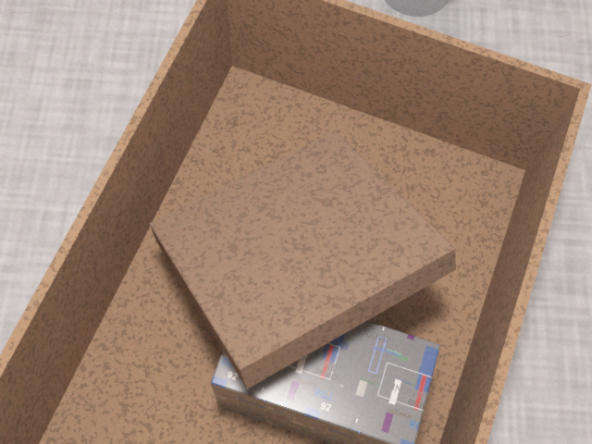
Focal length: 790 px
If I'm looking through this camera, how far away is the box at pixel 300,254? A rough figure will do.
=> 47 centimeters
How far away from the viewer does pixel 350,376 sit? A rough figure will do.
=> 47 centimeters
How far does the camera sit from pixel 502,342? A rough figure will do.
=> 45 centimeters
